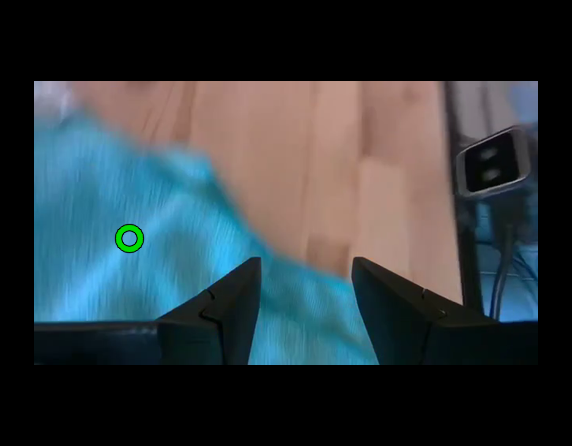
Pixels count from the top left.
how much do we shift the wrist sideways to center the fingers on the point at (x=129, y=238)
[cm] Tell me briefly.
Approximately 9.2 centimeters to the left.
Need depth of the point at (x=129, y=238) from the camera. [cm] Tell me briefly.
Somewhere near 13.0 centimeters.
